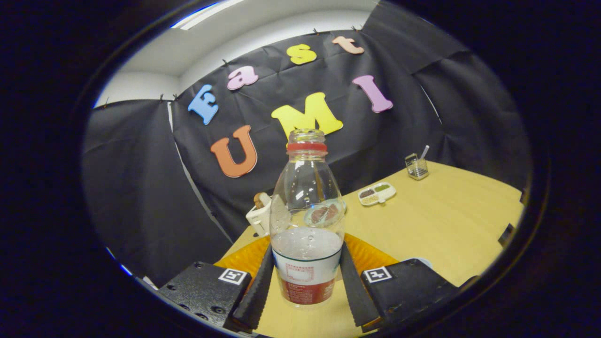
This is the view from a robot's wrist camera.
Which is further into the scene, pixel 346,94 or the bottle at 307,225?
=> pixel 346,94
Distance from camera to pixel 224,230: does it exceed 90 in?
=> no
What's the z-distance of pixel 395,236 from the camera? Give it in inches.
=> 13.1 in
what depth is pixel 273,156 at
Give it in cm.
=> 84.0 cm
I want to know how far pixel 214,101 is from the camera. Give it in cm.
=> 82.0 cm
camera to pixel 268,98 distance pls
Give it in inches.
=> 31.6 in
